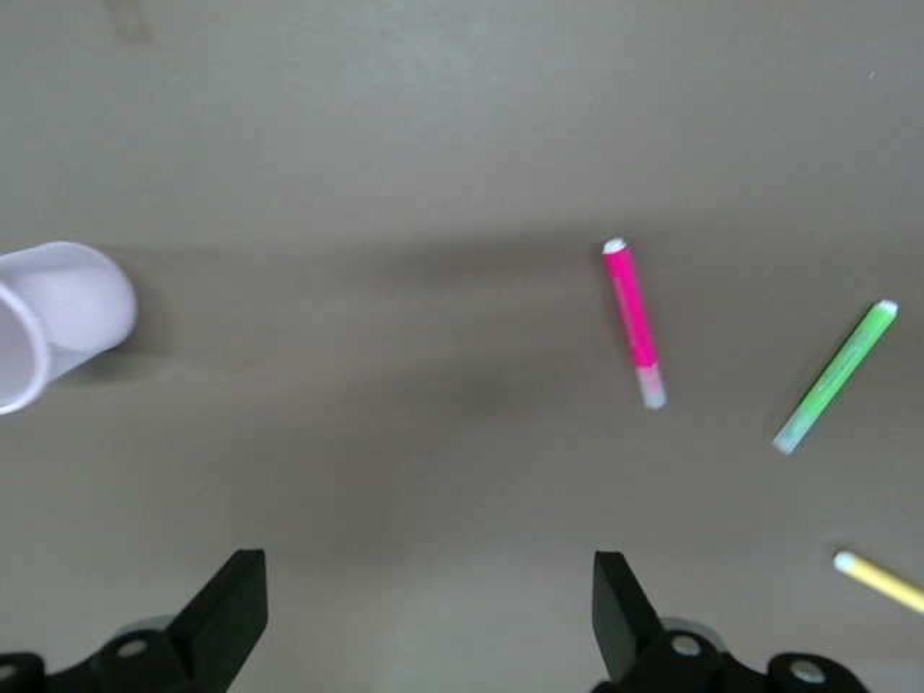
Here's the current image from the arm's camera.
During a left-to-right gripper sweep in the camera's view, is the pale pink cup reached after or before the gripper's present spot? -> before
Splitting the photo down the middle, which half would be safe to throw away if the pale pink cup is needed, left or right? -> right
